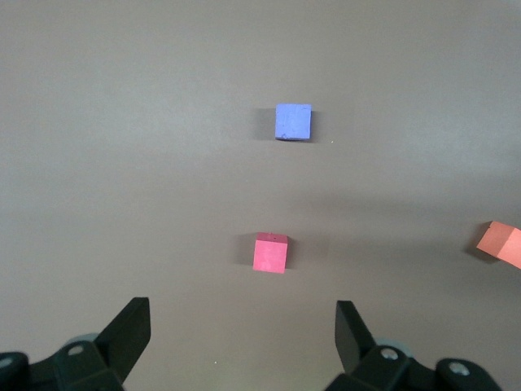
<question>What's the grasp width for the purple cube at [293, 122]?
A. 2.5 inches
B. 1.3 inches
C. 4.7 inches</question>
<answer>A</answer>
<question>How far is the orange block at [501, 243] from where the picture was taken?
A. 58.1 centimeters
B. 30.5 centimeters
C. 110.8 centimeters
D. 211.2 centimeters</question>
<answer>A</answer>
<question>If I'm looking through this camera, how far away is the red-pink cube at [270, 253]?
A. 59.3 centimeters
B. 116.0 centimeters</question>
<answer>A</answer>
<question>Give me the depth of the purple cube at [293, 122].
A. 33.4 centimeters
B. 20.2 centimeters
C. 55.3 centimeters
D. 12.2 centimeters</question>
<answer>C</answer>
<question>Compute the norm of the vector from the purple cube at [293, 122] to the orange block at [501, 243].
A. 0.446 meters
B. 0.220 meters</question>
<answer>A</answer>
